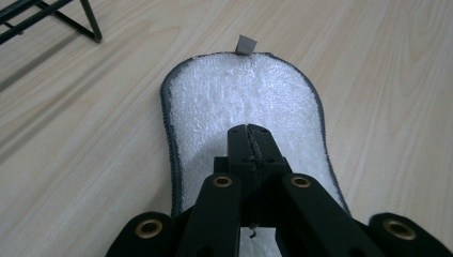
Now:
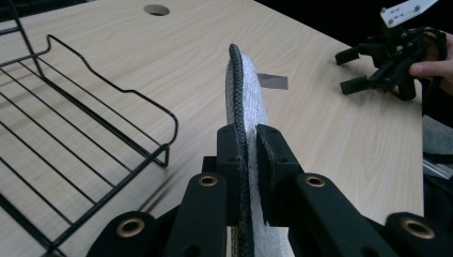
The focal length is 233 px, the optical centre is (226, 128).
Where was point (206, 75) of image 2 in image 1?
out of view
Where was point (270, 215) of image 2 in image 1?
on the gripper
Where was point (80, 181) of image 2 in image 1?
out of view
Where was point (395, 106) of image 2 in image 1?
out of view
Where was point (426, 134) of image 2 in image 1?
out of view
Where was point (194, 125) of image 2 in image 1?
out of view
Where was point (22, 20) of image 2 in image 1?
out of view
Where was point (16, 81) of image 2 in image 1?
out of view
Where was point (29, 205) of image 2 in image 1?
out of view
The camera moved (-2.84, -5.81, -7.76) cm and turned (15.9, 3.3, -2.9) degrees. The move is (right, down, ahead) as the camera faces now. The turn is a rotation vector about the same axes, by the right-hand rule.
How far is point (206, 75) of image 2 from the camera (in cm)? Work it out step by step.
In image 1: out of view, so can't triangulate
Depth by eye ~ 35.1 cm
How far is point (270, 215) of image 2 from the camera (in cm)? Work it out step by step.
In image 1: it moves with the camera, so can't triangulate
Depth by eye ~ 8.2 cm
